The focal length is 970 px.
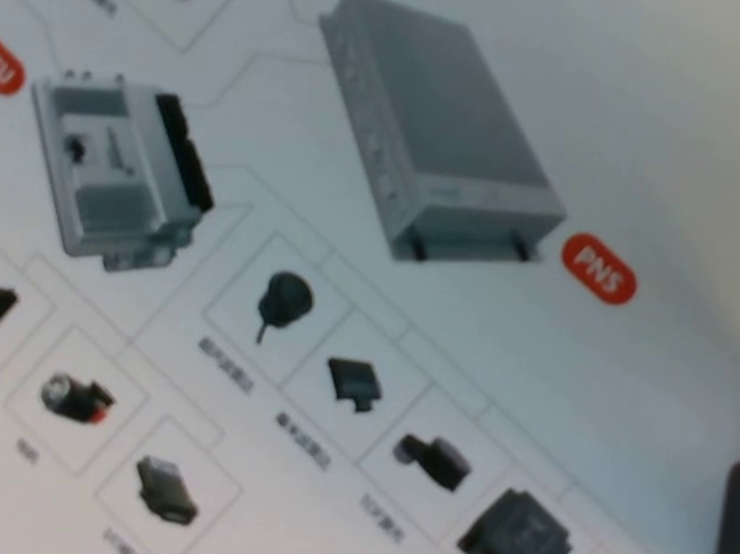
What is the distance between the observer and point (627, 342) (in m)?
0.128

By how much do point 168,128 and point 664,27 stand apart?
0.070 meters

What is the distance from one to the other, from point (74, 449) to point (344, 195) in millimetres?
54

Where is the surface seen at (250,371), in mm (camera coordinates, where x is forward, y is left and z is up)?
(138, 17, -13)

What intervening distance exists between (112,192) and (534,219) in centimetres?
6.1

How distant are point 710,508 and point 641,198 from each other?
1.63 inches

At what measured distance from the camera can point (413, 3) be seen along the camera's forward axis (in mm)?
135

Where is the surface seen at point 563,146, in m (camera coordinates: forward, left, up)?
(0.130, -0.026, 0.018)

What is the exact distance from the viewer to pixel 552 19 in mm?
131

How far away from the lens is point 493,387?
5.16 inches

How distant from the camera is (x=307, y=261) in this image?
0.448 ft

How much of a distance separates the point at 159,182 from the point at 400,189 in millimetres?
35

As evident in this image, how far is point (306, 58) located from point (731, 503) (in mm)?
81

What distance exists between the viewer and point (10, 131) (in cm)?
14.6

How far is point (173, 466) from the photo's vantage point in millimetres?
140

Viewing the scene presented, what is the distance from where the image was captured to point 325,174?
0.448 feet

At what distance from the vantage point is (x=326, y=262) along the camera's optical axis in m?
0.136

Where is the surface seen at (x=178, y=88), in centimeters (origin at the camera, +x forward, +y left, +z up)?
(14.1, 2.8, 2.7)
